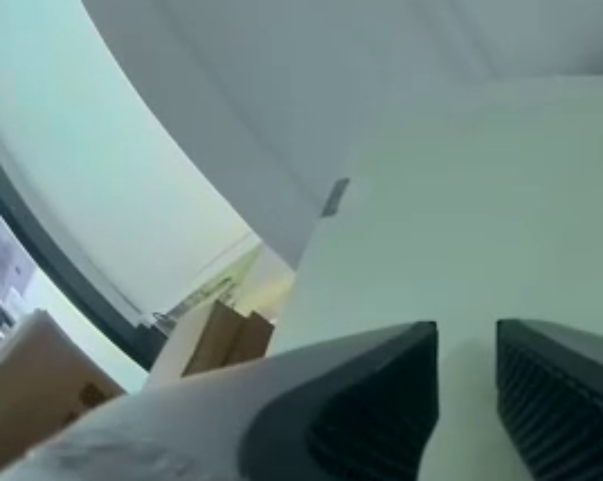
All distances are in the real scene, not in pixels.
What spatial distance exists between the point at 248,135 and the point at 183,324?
0.291 meters

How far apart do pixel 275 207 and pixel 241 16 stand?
0.816 ft

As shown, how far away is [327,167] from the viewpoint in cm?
45.1

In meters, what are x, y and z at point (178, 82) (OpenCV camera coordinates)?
(-0.167, -0.188, 0.429)

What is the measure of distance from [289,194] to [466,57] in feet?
0.959

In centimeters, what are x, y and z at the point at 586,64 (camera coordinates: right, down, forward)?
(33.0, -20.7, 27.0)

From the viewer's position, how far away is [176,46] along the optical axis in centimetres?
41.2

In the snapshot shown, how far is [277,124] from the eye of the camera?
438 mm

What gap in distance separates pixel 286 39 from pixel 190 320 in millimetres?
398

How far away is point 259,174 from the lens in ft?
1.541

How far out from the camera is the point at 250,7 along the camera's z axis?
1.221 feet

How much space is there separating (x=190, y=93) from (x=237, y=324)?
30.1 centimetres

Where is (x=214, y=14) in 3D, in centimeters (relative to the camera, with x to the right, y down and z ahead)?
(-12.8, -26.5, 38.8)

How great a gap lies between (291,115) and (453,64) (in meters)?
0.214

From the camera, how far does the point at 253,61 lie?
40.5 cm

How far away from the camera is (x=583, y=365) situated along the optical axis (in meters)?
0.061

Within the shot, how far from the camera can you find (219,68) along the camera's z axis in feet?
1.378

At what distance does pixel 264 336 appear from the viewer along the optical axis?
20.05 inches
